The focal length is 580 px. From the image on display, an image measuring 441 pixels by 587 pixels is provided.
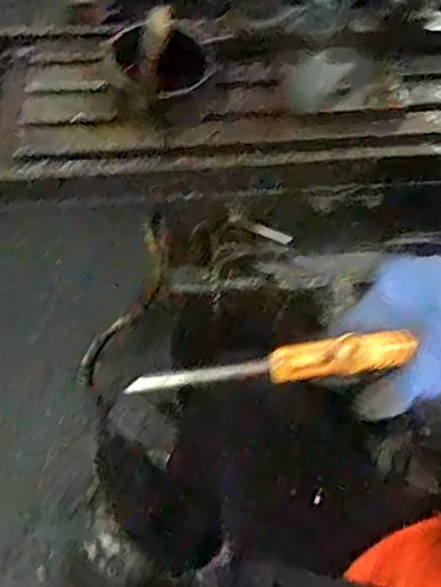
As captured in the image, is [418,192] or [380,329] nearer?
[380,329]

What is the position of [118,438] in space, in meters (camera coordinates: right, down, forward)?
(-0.182, 0.258, 1.151)

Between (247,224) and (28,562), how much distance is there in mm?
961

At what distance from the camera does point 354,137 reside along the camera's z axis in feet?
1.891

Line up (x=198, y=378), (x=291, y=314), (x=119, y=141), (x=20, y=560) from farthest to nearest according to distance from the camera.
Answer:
(x=20, y=560) → (x=291, y=314) → (x=119, y=141) → (x=198, y=378)

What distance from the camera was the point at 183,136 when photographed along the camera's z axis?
57.0 cm

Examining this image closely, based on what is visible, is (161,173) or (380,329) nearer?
(380,329)

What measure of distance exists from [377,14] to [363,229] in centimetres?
24.7

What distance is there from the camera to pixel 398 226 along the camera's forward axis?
66.6 cm

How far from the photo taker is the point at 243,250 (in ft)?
2.262

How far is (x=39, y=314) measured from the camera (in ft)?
4.890

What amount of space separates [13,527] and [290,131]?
109.1 centimetres

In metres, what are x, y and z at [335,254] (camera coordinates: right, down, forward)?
(0.137, -0.049, 0.677)

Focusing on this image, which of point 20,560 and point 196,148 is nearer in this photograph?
point 196,148

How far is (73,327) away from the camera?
4.847 feet

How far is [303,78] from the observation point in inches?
24.47

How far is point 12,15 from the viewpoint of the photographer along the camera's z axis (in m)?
1.477

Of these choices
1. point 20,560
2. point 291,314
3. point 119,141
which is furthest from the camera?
point 20,560

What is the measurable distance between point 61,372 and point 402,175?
41.35 inches

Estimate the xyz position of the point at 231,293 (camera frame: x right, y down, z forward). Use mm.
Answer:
(17, -5, 738)

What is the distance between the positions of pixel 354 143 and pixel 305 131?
52mm

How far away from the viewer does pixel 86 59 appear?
0.628 meters

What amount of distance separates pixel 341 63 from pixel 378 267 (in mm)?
244
